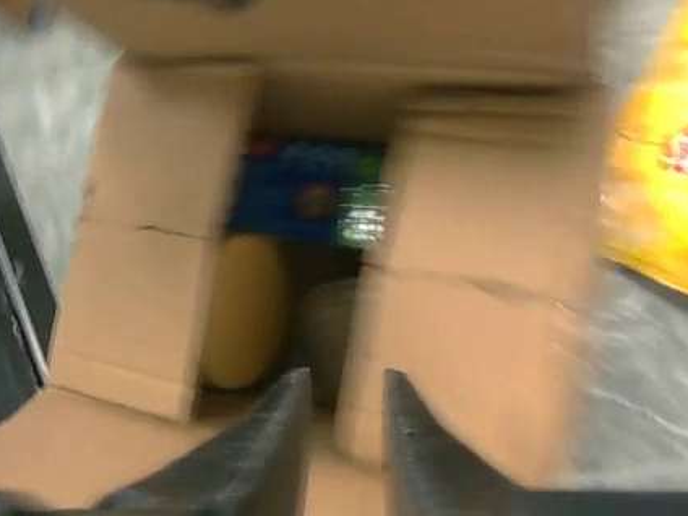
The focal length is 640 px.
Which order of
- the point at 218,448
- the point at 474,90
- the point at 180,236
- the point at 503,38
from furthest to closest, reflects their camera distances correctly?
the point at 180,236
the point at 474,90
the point at 503,38
the point at 218,448

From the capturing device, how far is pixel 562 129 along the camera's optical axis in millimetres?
263

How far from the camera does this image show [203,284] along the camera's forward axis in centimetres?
30.9

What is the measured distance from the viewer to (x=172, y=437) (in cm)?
29.4

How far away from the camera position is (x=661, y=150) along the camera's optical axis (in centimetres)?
45.7

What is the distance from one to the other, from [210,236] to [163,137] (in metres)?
0.062

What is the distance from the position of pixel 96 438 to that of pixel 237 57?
191 millimetres

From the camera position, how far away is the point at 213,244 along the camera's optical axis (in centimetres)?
31.2

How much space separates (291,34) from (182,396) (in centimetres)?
17.2

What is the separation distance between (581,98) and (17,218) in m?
0.500

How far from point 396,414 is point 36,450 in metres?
0.224

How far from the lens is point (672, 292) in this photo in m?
0.458

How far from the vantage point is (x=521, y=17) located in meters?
0.236

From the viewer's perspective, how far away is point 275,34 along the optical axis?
28.9cm

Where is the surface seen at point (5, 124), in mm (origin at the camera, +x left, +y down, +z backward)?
(312, -122, -608)

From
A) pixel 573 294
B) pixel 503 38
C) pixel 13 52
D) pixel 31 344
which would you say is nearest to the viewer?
pixel 573 294

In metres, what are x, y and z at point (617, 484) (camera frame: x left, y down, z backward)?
(-0.192, 0.159, -0.428)

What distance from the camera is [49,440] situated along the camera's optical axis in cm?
28.3

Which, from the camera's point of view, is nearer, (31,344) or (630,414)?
(630,414)

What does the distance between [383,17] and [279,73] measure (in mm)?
82

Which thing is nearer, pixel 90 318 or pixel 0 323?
pixel 90 318

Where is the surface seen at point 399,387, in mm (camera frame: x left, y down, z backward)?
(-12, 27, -132)

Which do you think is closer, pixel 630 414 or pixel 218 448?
pixel 218 448
